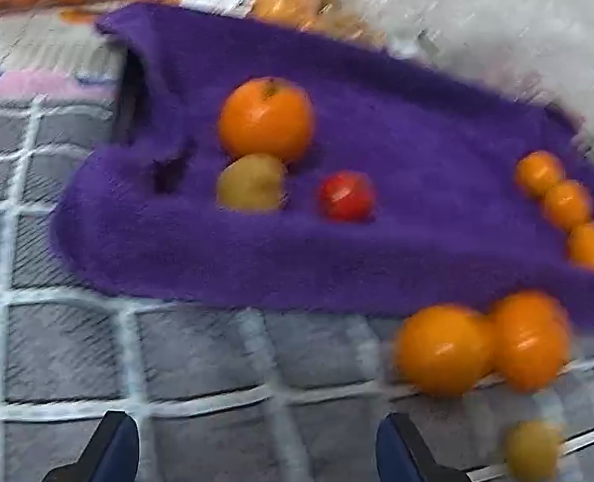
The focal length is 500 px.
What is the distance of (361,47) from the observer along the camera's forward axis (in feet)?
1.078

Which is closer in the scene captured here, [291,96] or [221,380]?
[221,380]

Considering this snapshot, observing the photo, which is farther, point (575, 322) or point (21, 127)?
point (575, 322)

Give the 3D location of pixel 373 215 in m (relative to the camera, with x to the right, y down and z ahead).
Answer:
(0.036, -0.012, 0.232)

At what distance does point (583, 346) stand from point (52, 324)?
246 millimetres

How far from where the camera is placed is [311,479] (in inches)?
5.07

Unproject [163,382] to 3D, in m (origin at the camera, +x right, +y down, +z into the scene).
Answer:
(-0.039, 0.041, 0.137)

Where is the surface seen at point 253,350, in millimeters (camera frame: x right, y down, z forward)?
(-14, 35, 156)

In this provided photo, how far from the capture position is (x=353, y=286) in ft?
0.559

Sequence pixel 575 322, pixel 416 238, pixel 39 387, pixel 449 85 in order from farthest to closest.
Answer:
pixel 449 85, pixel 575 322, pixel 416 238, pixel 39 387

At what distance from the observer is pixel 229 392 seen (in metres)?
0.142

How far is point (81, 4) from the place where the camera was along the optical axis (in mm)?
344

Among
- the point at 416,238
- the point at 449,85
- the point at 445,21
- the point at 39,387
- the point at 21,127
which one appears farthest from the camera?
the point at 445,21

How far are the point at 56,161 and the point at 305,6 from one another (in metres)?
0.281

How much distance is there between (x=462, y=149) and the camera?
330 mm

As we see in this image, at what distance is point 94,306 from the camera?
0.147 meters

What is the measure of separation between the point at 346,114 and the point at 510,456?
22.3 cm

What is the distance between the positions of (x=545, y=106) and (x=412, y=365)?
348 millimetres

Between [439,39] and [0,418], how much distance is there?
422mm

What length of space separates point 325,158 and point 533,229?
14.1 centimetres

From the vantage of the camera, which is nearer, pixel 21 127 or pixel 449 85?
pixel 21 127

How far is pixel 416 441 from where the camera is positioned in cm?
9.5

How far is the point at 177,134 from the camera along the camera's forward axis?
0.679 feet
